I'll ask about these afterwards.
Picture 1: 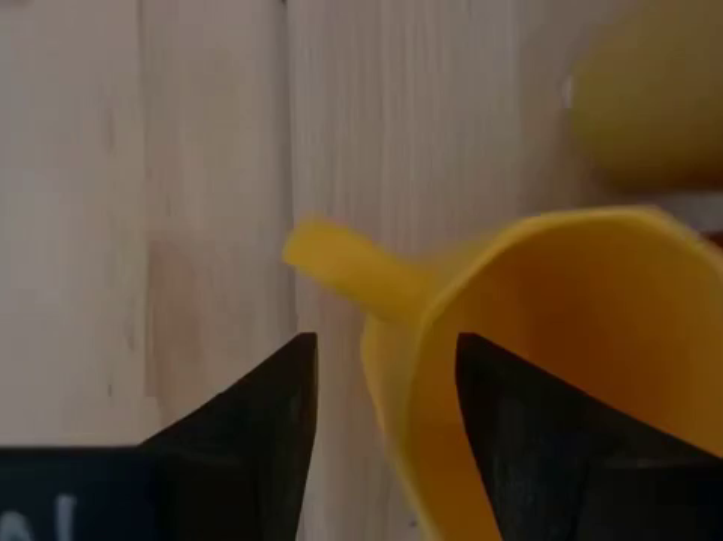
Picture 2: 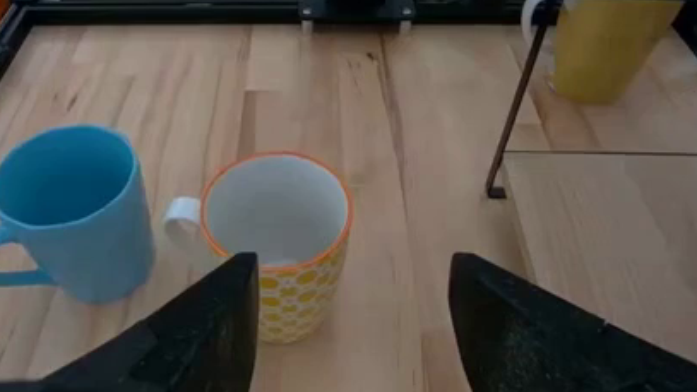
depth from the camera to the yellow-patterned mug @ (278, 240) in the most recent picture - 34 centimetres.
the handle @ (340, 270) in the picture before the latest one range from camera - 11 centimetres.
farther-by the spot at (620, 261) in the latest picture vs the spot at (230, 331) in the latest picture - 29 centimetres.
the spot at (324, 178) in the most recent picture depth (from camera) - 32 centimetres.
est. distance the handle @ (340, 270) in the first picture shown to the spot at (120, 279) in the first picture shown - 15 centimetres.
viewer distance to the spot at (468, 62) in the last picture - 58 centimetres.
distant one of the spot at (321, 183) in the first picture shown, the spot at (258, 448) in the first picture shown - The spot at (321, 183) in the first picture shown.
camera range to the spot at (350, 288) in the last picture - 40 centimetres.
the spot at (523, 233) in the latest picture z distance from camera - 38 centimetres.
